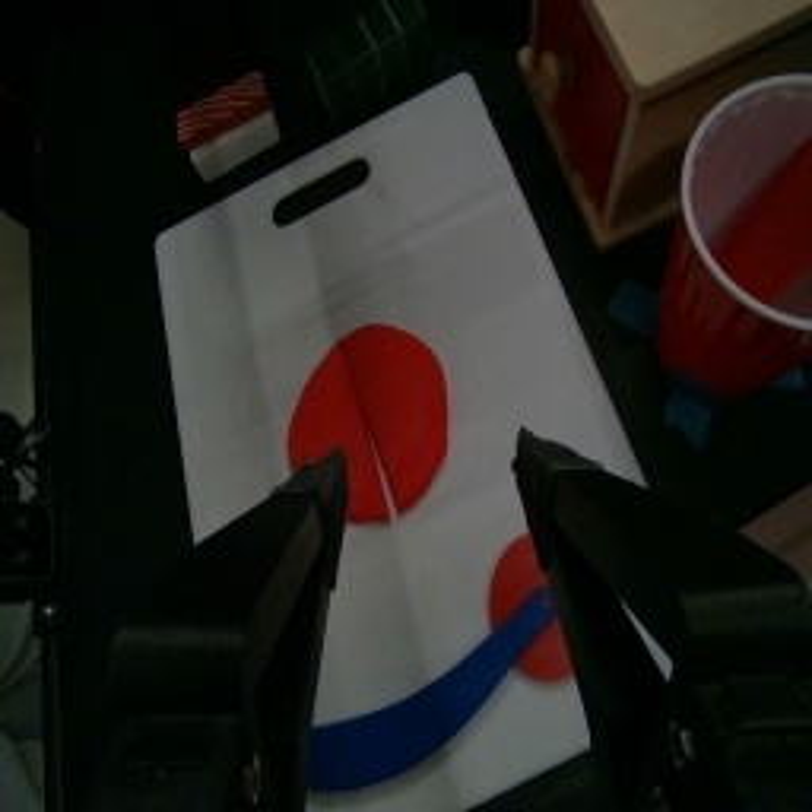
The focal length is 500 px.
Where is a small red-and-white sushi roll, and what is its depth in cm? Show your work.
Pixel: (226, 122)
Opposite edges: (184, 152), (271, 104)
Apparent span = √((271 − 184)² + (152 − 104)²) = 99 px
Physical span ≈ 8.0 cm
Depth = focal length × physical span / apparent span = 500 × 8.0 / 99 = 40.4 cm
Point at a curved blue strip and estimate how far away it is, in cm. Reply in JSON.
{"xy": [413, 724], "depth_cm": 28.6}
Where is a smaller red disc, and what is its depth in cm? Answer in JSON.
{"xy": [534, 588], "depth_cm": 29.8}
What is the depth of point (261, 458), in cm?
35.6
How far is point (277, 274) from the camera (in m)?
0.402
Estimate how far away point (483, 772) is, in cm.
27.5
